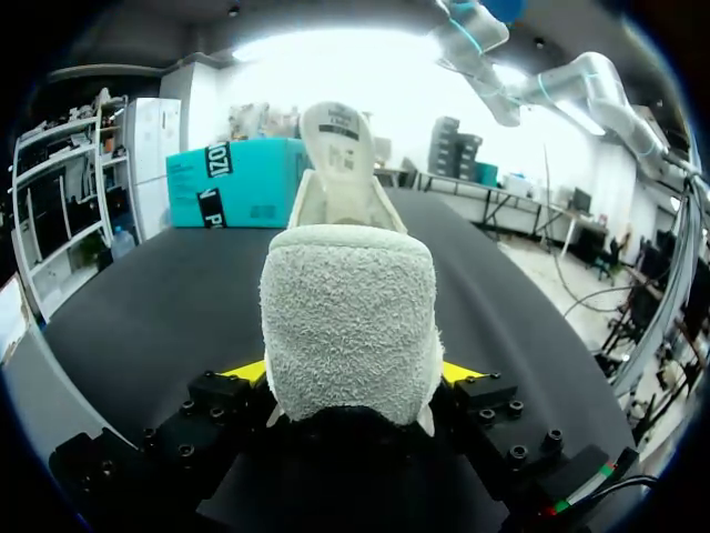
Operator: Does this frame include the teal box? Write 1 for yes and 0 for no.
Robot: 1
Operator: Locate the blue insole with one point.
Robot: Not in this picture
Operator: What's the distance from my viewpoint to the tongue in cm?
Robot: 12
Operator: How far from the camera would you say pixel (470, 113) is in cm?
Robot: 233
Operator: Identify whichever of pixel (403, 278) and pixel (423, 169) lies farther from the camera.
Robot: pixel (423, 169)
